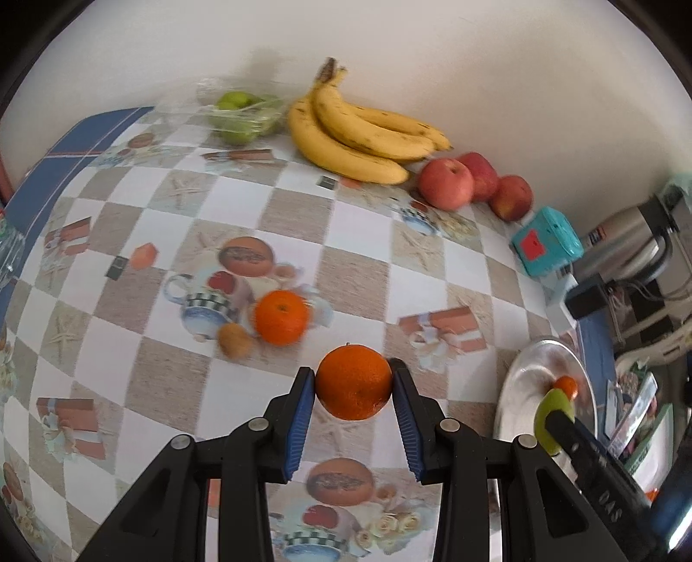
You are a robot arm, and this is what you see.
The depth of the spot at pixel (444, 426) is 3 inches.
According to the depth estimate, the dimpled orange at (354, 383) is 4 inches from the camera.
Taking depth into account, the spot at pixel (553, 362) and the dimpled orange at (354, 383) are 12 inches apart.
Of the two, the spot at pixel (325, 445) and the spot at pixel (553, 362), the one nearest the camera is the spot at pixel (325, 445).
